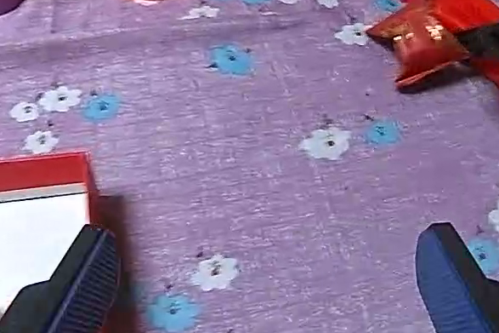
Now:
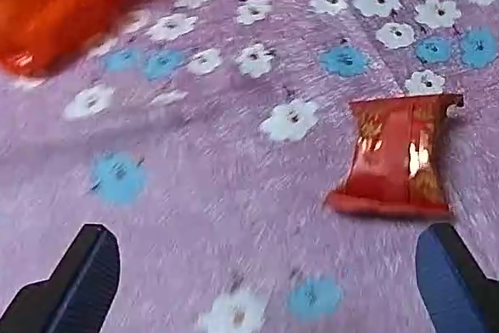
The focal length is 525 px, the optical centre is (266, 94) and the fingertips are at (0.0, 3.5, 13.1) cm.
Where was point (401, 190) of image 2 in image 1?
[440, 67]
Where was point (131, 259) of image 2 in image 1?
[246, 108]
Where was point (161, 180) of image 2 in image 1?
[265, 62]
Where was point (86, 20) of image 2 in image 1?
out of view
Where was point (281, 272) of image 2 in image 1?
[358, 117]
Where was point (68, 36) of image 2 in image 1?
out of view
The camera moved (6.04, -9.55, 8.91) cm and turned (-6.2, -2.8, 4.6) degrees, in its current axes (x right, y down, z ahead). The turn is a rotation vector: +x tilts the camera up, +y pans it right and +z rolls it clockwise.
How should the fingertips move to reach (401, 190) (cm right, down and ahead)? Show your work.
Same point in image 1: (440, 67)
Lens distortion: small
With the camera's turn undone = (440, 67) rotated by (6.2, 2.8, -4.6) degrees = (466, -7)
Disparity in y = -7 − 190 = -197 px
Pixels from centre = -7 − 94 = -101 px
Depth = (focal length × move down − pixels from centre × move ahead) ÷ disparity = (525 × (-9.55) − (-101) × 8.91) ÷ (-197) = (-5013.75 − (-899.91)) ÷ (-197) = -4113.84 ÷ (-197) = 20.9 cm
Right of the camera ≈ 5.6 cm
Down from the camera ≈ 4.0 cm
Offset = (right, down, depth) − fingertips = (5.6, 4.0, 20.9) − (0.0, 3.5, 13.1) = (5.6, 0.5, 7.8) cm
Between the fingers? no
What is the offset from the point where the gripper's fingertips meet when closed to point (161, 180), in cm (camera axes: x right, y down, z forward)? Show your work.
Same point in image 1: (265, 62)
Lens distortion: small
With the camera's turn undone = (265, 62) rotated by (6.2, 2.8, -4.6) degrees = (286, 4)
Disparity in y = 4 − 180 = -176 px
Pixels from centre = 4 − 94 = -90 px
Depth = (focal length × move down − pixels from centre × move ahead) ÷ disparity = (525 × (-9.55) − (-90) × 8.91) ÷ (-176) = (-5013.75 − (-801.9)) ÷ (-176) = -4211.85 ÷ (-176) = 23.9 cm
Right of the camera = (x − centre x) × depth ÷ focal length = (161 − 266) × 23.9 ÷ 525 = -4.8 cm
Down from the camera = (y − centre y) × depth ÷ focal length = (180 − 94) × 23.9 ÷ 525 = 3.9 cm
Offset = (right, down, depth) − fingertips = (-4.8, 3.9, 23.9) − (0.0, 3.5, 13.1) = (-4.8, 0.4, 10.8) cm
Between the fingers? no
